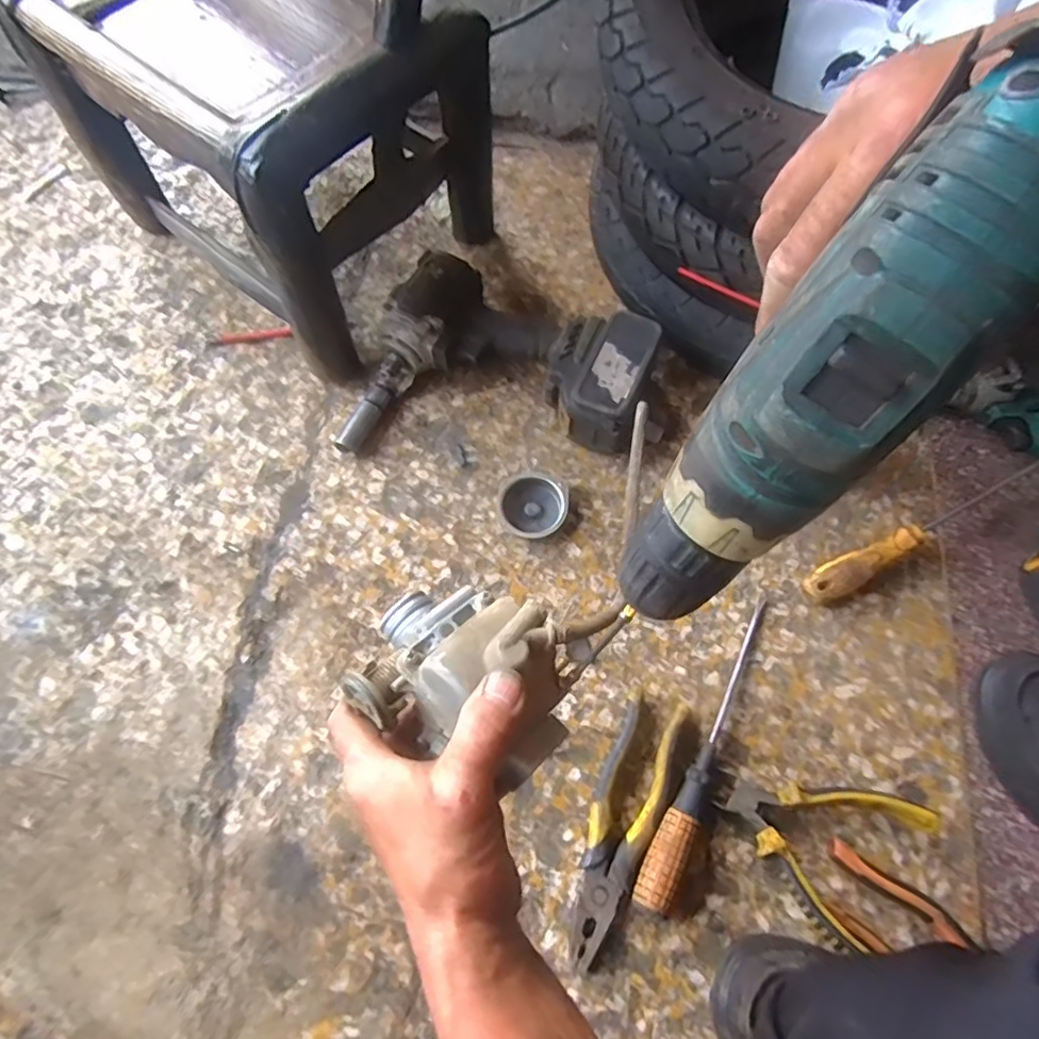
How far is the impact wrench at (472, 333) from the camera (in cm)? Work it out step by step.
Edge pixels: (336, 445), (660, 329)
Real size parallel to the image plane ≈ 31.6 cm
Apparent size = sqrt((660 - 336)^2 + (445 - 329)^2) = 344 px
Focal length ≈ 650 px
Depth = focal length * real size / apparent size = 650 * 31.6 / 344 = 59.7 cm
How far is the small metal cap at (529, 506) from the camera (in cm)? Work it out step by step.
Edge pixels: (497, 506), (569, 506)
Real size parallel to the image plane ≈ 6.4 cm
Apparent size = 569 - 497 = 72 px
Depth = focal length * real size / apparent size = 650 * 6.4 / 72 = 57.8 cm
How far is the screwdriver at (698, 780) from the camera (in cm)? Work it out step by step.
Edge pixels: (766, 603), (638, 906)
Real size parallel to the image plane ≈ 25.3 cm
Apparent size = sqrt((766 - 638)^2 + (906 - 603)^2) = 329 px
Depth = focal length * real size / apparent size = 650 * 25.3 / 329 = 50.0 cm
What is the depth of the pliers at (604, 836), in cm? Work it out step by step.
Edge pixels: (676, 707), (587, 973)
Real size parallel to the image plane ≈ 21.0 cm
Apparent size = sqrt((676 - 587)^2 + (973 - 707)^2) = 280 px
Depth = focal length * real size / apparent size = 650 * 21.0 / 280 = 48.8 cm
